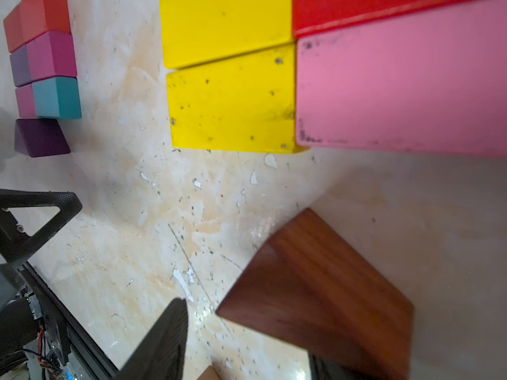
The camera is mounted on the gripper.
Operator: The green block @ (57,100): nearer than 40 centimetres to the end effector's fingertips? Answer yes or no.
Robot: Yes
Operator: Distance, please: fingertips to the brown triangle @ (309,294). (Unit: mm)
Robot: About 41 millimetres
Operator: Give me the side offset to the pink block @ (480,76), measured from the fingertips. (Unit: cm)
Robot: Right 4.8 centimetres
